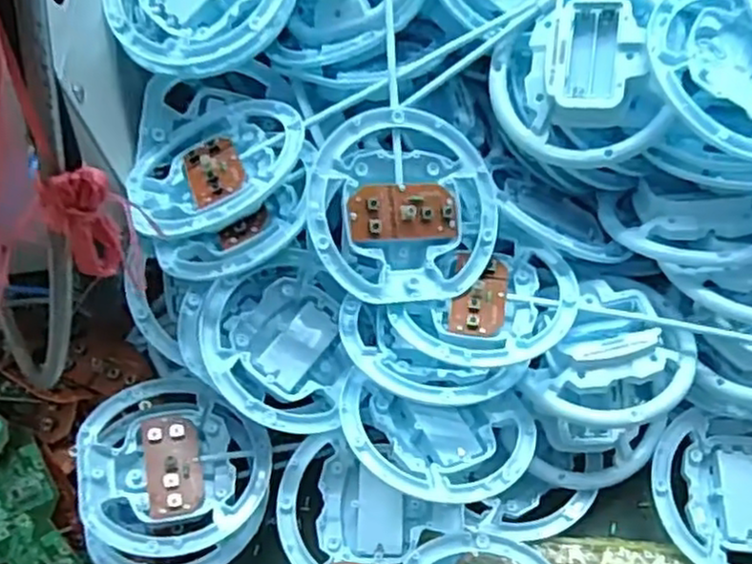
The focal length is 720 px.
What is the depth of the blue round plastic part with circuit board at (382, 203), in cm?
39.1
